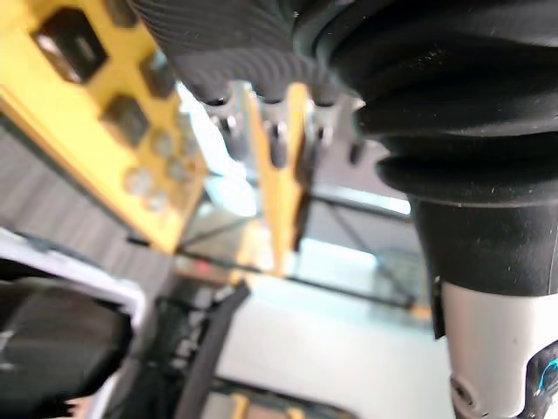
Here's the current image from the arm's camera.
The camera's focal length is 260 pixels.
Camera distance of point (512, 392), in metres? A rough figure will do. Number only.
0.09
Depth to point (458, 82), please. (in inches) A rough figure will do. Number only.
2
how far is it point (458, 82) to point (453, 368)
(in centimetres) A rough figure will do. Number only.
10
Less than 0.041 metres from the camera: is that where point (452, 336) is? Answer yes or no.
No
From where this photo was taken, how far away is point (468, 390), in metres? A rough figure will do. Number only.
0.10
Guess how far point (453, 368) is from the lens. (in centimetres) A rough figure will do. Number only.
10
